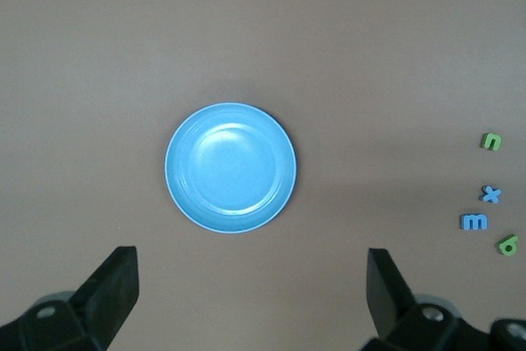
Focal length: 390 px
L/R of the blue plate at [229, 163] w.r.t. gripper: Left.
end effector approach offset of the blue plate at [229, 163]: 44.3cm.
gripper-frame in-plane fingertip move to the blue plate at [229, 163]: 6.4cm to the left / 4.0cm down.
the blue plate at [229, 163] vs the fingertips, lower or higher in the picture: Higher.
